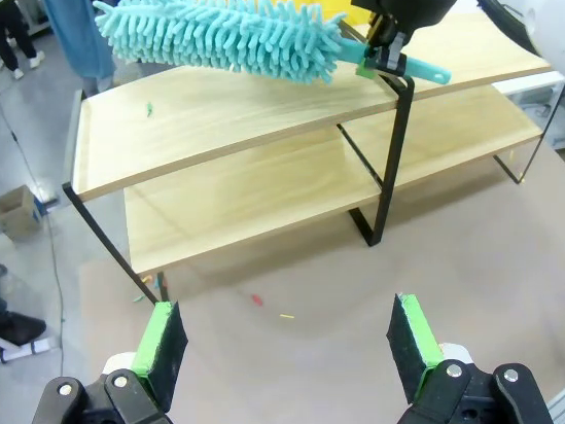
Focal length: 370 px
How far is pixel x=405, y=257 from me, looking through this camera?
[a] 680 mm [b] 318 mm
[a] 680 mm

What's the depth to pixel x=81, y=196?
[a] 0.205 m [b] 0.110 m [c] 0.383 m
[c] 0.383 m

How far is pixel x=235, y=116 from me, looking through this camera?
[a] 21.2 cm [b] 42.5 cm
[b] 42.5 cm

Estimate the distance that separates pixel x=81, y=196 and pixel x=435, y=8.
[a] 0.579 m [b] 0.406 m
[b] 0.406 m

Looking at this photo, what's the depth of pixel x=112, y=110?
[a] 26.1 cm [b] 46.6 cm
[b] 46.6 cm

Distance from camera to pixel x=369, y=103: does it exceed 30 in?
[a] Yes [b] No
[b] No

